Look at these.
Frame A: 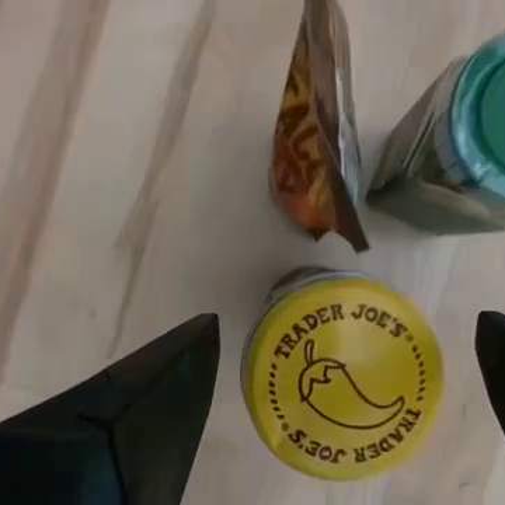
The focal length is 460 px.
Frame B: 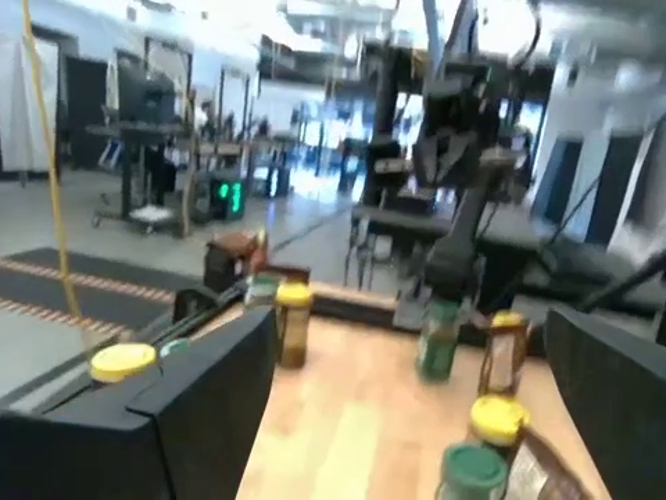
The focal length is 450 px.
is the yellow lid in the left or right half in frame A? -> right
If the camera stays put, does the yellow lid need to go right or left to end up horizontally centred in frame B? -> right
